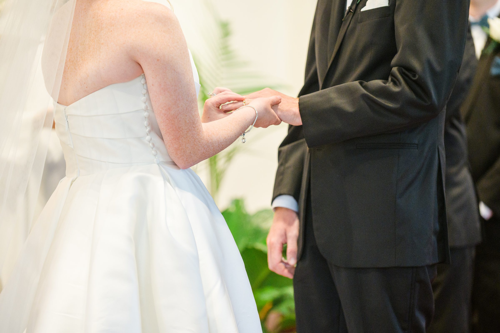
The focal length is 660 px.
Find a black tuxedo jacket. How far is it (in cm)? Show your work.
Position in the image: (459, 161)
Opposite edges: (459, 246), (468, 31)
Apparent size = √((468 − 459)² + (246 − 31)²) = 215 px
Actual size ≈ 53.0 cm
Distance = focal length × actual size ÷ apparent size = 660 × 53.0 ÷ 215 = 162.7 cm
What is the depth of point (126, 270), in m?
1.03
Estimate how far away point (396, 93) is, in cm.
111.6
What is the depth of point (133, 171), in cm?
109.9
